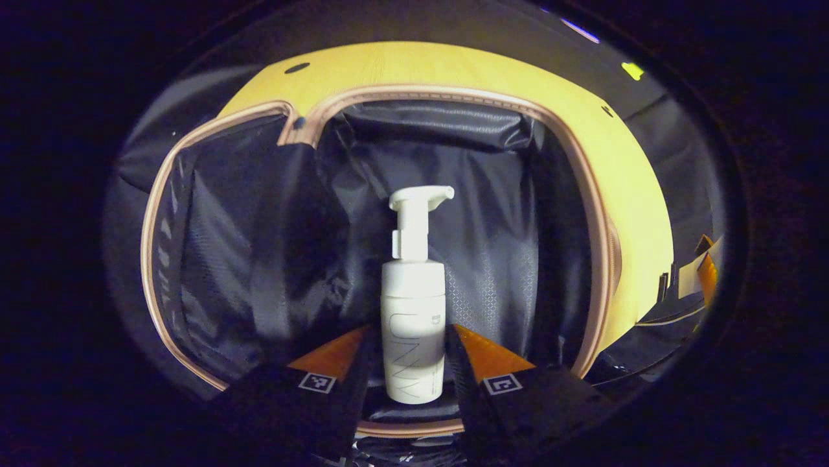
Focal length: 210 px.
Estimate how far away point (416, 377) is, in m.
0.099
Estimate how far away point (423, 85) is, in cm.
12.8
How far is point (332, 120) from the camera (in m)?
0.139
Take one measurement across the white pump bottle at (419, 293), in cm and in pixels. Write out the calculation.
Physical size: about 3.6 cm
Edge pixels: (381, 292), (444, 295)
Size in the image = sqrt((444 - 381)^2 + (295 - 292)^2) = 63 px
